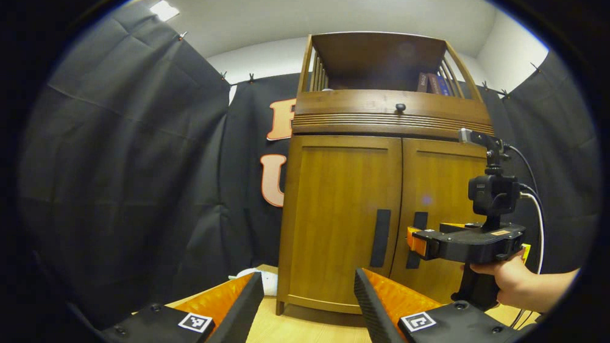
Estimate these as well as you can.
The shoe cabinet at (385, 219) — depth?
38.0 centimeters
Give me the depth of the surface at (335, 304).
40.5 centimeters
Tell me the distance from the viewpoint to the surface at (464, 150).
36.7 centimeters
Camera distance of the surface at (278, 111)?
114.4 centimeters
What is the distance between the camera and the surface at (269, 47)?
215.5 centimeters
